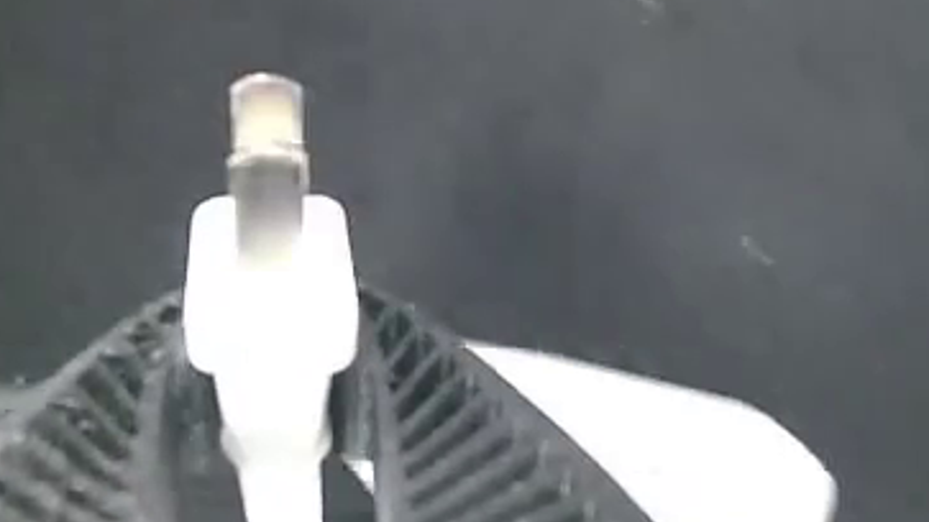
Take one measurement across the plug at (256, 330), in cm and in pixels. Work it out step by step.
Actual size: about 1.8 cm
Edge pixels: (185, 330), (357, 330)
Size in the image = 357 - 185 = 172 px
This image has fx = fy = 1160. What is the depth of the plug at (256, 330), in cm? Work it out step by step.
Distance = focal length * actual size / size in the image = 1160 * 1.8 / 172 = 12.1 cm
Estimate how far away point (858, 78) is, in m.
0.161
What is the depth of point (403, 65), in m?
0.161
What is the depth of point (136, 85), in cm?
16.1
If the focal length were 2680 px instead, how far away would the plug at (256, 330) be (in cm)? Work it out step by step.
Distance = focal length * actual size / size in the image = 2680 * 1.8 / 172 = 28.0 cm
